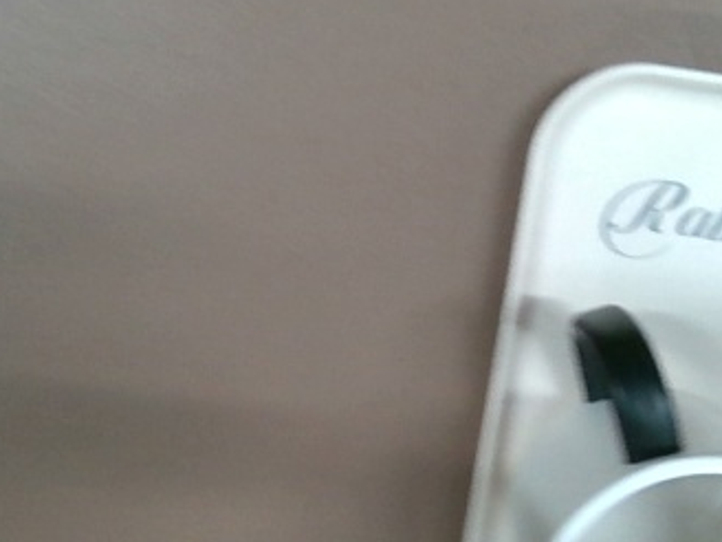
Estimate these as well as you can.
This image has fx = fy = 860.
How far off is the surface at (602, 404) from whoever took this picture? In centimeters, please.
Maybe 27.9 centimeters.

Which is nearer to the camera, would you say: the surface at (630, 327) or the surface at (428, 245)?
Looks like the surface at (630, 327).

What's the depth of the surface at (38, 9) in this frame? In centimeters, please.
Roughly 29.5 centimeters.

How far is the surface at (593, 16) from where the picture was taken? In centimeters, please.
I'd estimate 28.4 centimeters.

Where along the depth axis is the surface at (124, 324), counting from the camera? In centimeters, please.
Close to 30.9 centimeters.

